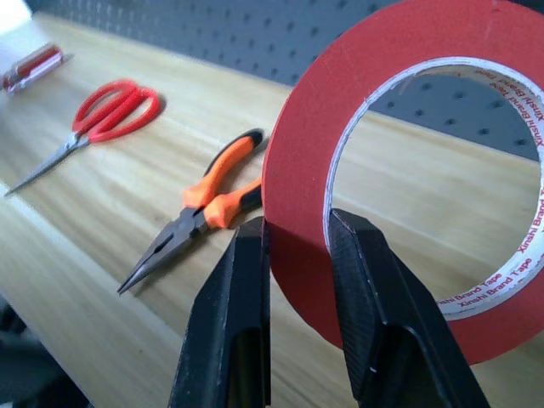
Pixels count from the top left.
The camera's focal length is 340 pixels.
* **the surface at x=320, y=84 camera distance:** 97 mm.
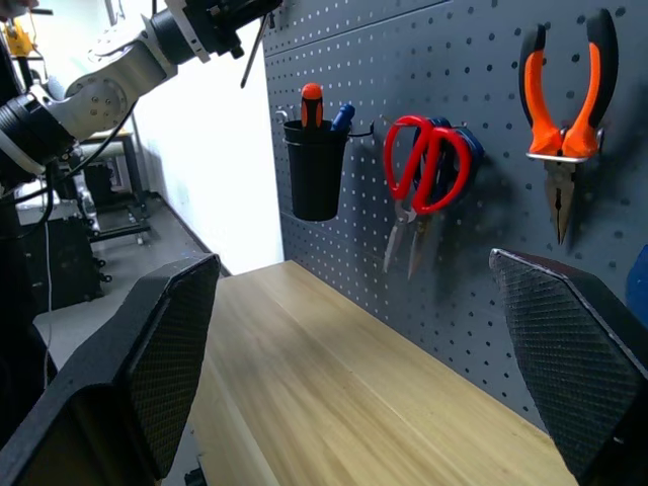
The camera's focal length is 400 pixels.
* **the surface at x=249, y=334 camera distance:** 570 mm.
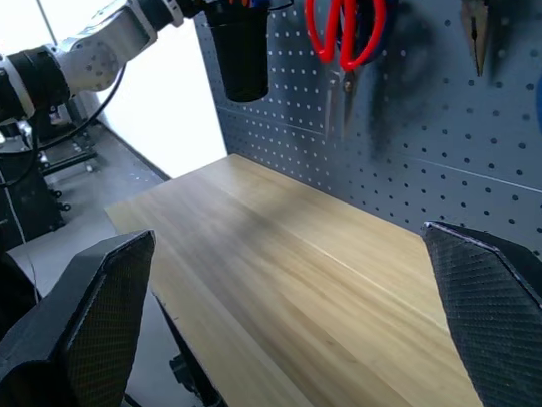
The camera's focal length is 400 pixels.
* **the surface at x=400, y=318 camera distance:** 369 mm.
